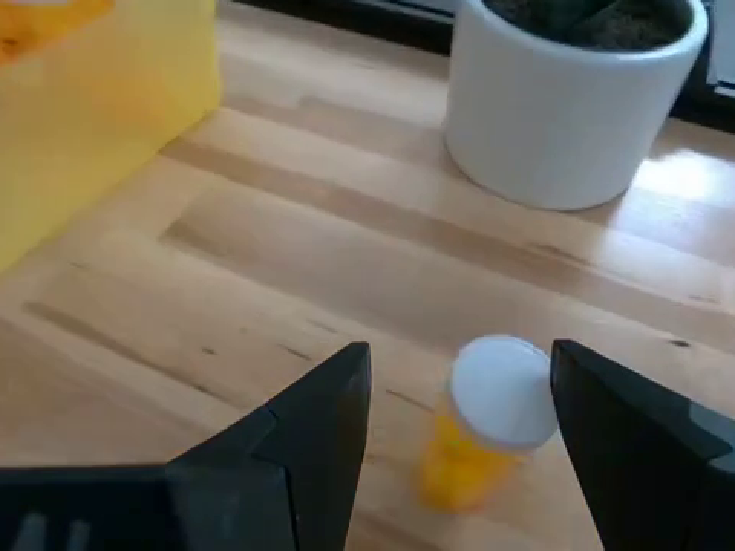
Measured in 3D, the distance from the point at 348,300 to the point at 127,312 is 8.4 centimeters.
The distance of the point at 28,66 from the point at 726,345 is about 26.7 centimeters.
The point at 348,300 has a depth from the camera of 19.7 centimeters.
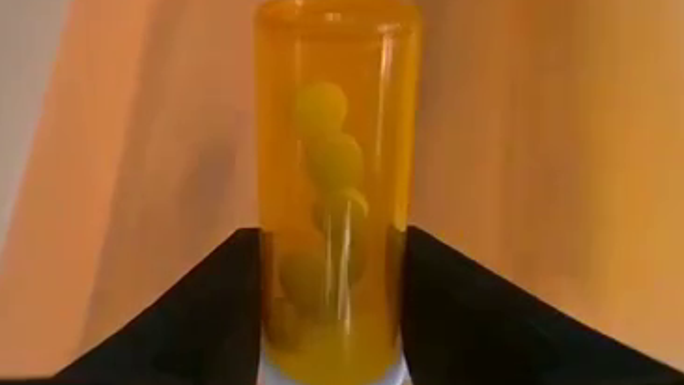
Measured in 3D, the distance from the point at 99,122 to the point at 382,42 is 15.1 centimeters.
The distance of the point at 617,34 from the point at 128,167 is about 20.3 centimeters.
The point at 554,275 has a depth from the camera of 22.7 centimeters.
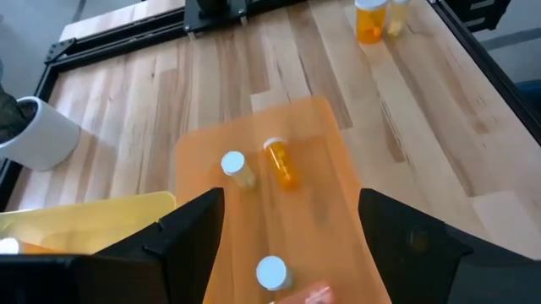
Measured in 3D, the distance from the point at 83,207 to the point at 347,73 is 39.7 centimeters.
The distance of the point at 165,157 from the point at 64,141 is about 18.8 centimeters.
The point at 165,157 has a depth from the camera of 41.4 centimeters.
